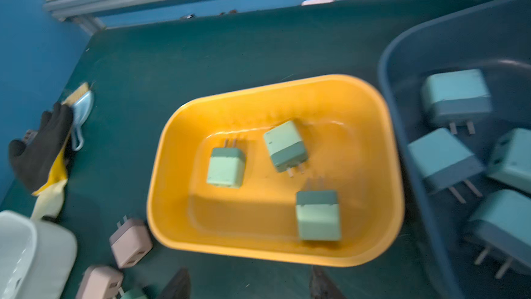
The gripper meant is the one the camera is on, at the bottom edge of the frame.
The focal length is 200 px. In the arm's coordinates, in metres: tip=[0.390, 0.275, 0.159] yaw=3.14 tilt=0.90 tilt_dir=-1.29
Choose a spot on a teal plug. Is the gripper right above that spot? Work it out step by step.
Teal plug: at (228, 157)
Spot straight below the gripper: (295, 269)
Offset right in the image ≈ -0.069 m
Offset up in the image ≈ 0.120 m
Image right, in the arm's axes = (cos(yaw), sin(yaw)) = (cos(3.14), sin(3.14)) = (-1.000, 0.002)
Image up, in the arm's axes = (-sin(yaw), cos(yaw)) = (-0.002, -1.000)
Move = offset right · image right + offset up · image up = -0.069 · (-1.000, 0.002) + 0.120 · (-0.002, -1.000) = (0.069, -0.120) m
Target = tip + move = (0.390, 0.275) + (0.069, -0.120) = (0.459, 0.155) m
Distance to move = √(0.069² + (-0.120)²) = 0.138 m
Lined up (within 0.02 m)? 0.138 ≥ 0.02, so no
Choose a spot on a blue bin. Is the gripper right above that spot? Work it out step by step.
Blue bin: at (485, 37)
Spot straight below the gripper: (295, 269)
Offset right in the image ≈ 0.204 m
Offset up in the image ≈ 0.197 m
Image right, in the arm's axes = (cos(yaw), sin(yaw)) = (cos(3.14), sin(3.14)) = (-1.000, 0.002)
Image up, in the arm's axes = (-sin(yaw), cos(yaw)) = (-0.002, -1.000)
Move = offset right · image right + offset up · image up = 0.204 · (-1.000, 0.002) + 0.197 · (-0.002, -1.000) = (-0.204, -0.197) m
Target = tip + move = (0.390, 0.275) + (-0.204, -0.197) = (0.186, 0.078) m
Distance to move = √((-0.204)² + (-0.197)²) = 0.284 m
Lined up (within 0.02 m)? 0.284 ≥ 0.02, so no
